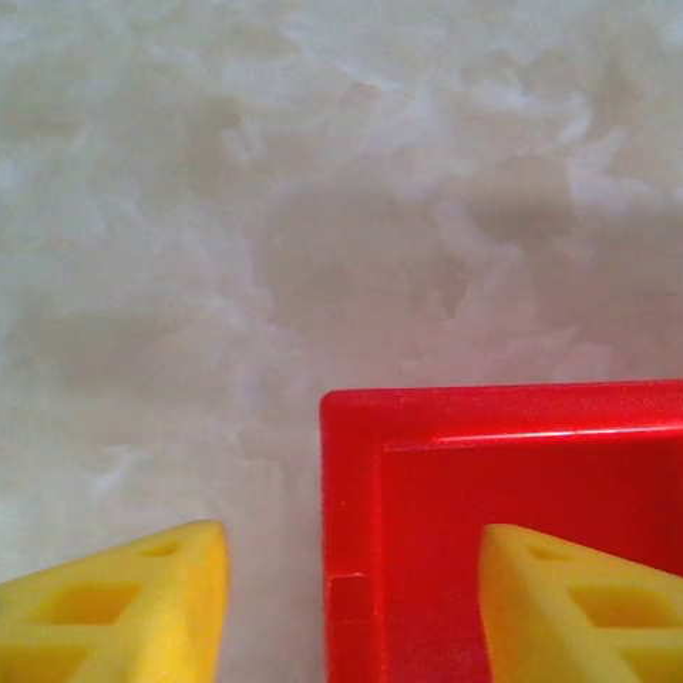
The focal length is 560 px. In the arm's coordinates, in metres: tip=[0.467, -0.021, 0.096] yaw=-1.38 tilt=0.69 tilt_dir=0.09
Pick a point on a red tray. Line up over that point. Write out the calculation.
Red tray: at (682, 477)
Where the gripper would land: (353, 550)
Gap right in the image: about 0.110 m
Gap up in the image: about 0.013 m
Image right, in the arm's axes = (cos(yaw), sin(yaw)) = (cos(-1.38), sin(-1.38)) = (0.190, -0.982)
Image up, in the arm's axes = (-sin(yaw), cos(yaw)) = (0.982, 0.190)
Move = gap right * image right + gap up * image up = 0.110 * (0.190, -0.982) + 0.013 * (0.982, 0.190) = (0.034, -0.106) m
Target = tip + move = (0.467, -0.021) + (0.034, -0.106) = (0.501, -0.127) m
Distance to move = sqrt(0.034^2 + (-0.106)^2) = 0.111 m
Lined up already (within 0.02 m)? 0.111 >= 0.02, so no
